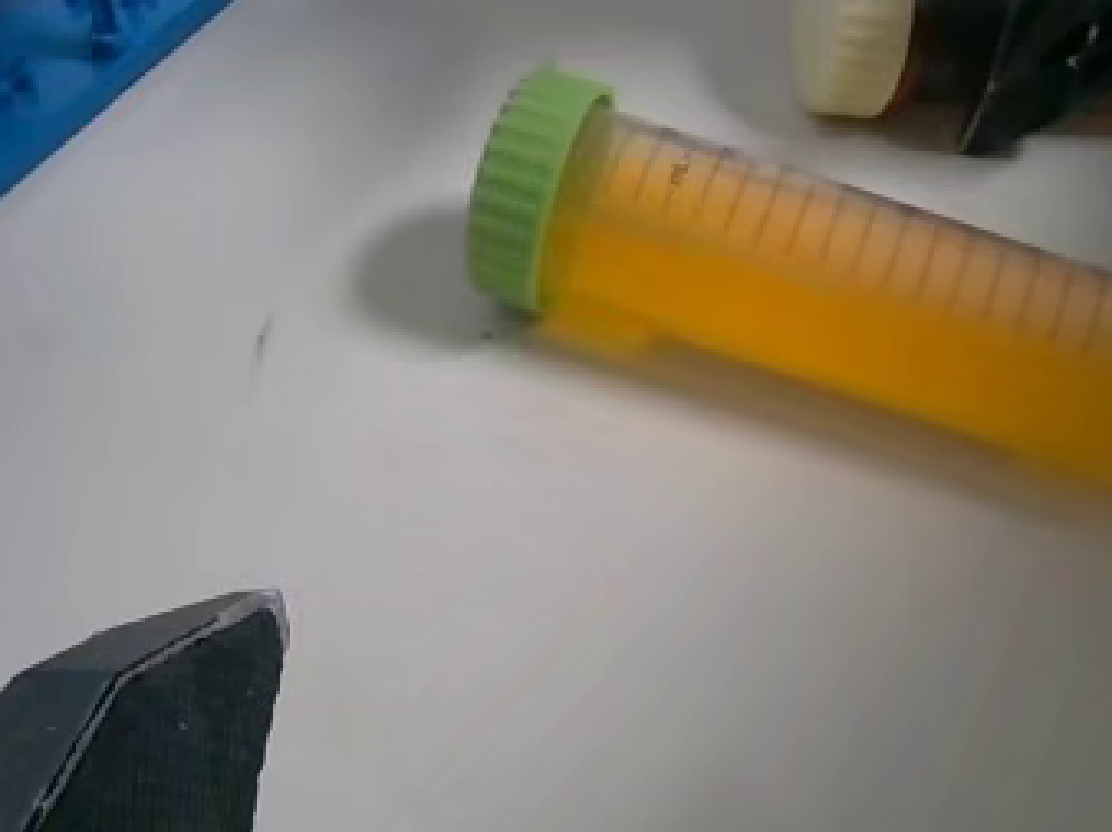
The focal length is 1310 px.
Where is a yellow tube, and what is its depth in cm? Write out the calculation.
Position in the image: (630, 231)
Opposite edges: (851, 397), (919, 212)
Apparent size = √((919 − 851)² + (397 − 212)²) = 197 px
Actual size ≈ 2.7 cm
Depth = focal length × actual size ÷ apparent size = 1310 × 2.7 ÷ 197 = 18.0 cm
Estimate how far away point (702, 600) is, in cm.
16.4
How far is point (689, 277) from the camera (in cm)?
18.0
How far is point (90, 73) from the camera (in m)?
0.22
